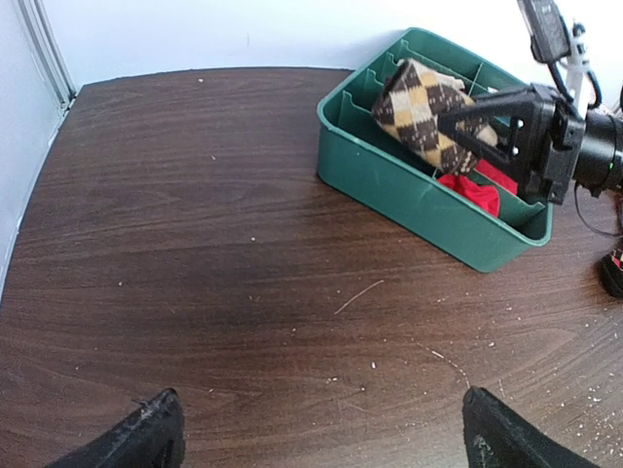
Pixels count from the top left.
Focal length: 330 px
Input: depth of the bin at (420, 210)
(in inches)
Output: 11.3 in
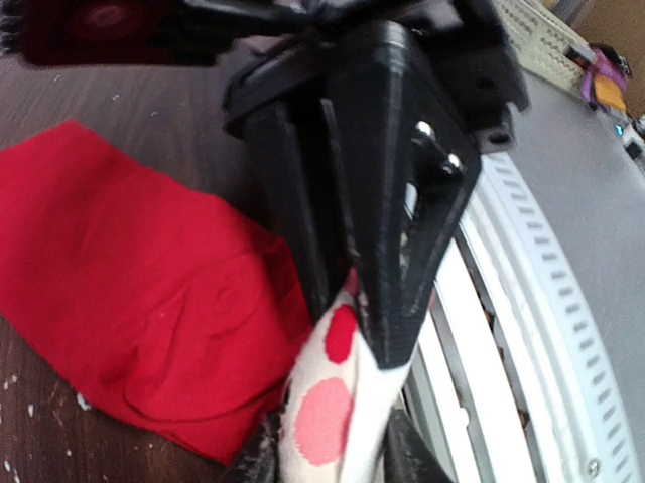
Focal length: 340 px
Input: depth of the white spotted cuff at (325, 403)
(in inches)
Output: 2.8 in
